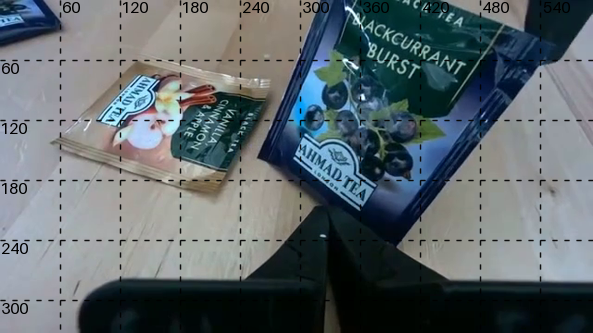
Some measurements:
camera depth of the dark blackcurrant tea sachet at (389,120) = 9 cm
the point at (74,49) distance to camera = 15 cm
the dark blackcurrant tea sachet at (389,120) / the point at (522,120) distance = 8 cm
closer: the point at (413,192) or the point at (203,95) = The point at (413,192)
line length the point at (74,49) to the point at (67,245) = 11 cm
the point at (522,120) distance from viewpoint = 13 cm
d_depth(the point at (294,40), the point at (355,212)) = 6 cm
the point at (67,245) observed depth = 9 cm
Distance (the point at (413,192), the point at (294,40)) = 11 cm
